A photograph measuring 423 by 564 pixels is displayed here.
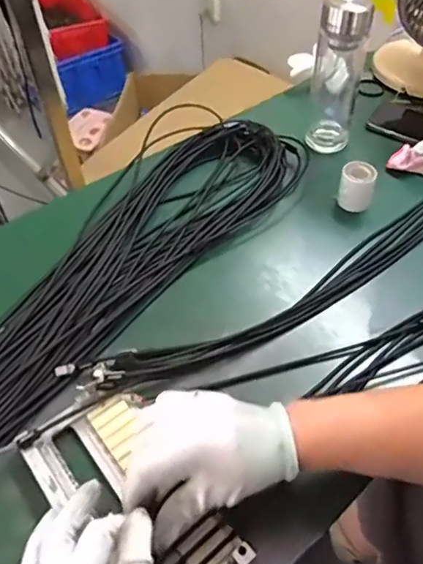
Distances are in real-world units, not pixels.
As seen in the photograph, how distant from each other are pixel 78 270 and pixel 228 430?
11.57 inches

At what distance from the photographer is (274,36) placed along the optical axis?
5.647ft

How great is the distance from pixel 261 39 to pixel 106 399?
64.63 inches

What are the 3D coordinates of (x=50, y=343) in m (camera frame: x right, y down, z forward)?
(-0.157, 0.058, 0.519)

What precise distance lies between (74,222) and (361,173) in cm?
37.8

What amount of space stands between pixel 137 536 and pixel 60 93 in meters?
0.98

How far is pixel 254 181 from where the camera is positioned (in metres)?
0.67

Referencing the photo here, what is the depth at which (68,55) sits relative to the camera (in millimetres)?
1945

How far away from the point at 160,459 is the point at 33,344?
0.22 metres

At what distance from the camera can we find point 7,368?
504mm

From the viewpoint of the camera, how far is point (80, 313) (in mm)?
544

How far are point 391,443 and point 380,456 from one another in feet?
0.04

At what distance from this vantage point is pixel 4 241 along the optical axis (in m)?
0.67

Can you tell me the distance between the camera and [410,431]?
15.59 inches

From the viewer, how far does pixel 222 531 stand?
412mm

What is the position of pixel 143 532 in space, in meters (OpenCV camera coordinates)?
(-0.045, 0.169, 0.362)

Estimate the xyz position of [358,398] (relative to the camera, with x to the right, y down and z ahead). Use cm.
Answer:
(12.0, 9.3, 40.8)

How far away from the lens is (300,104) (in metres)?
0.73
